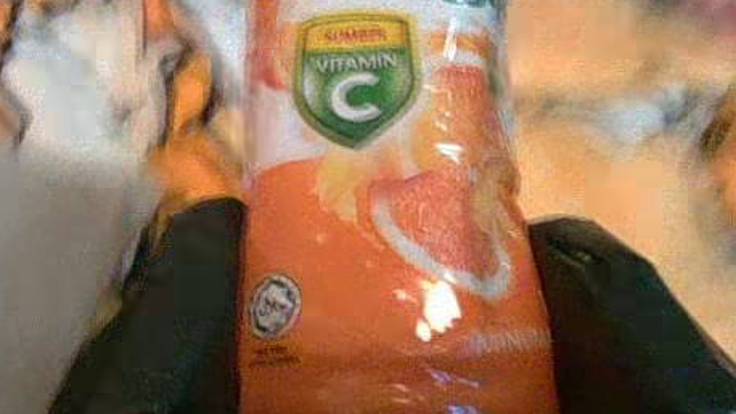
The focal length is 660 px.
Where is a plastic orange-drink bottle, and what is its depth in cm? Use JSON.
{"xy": [394, 332], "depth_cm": 7.1}
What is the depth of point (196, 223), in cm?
8.8
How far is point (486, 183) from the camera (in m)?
0.082
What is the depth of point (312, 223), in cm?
7.8
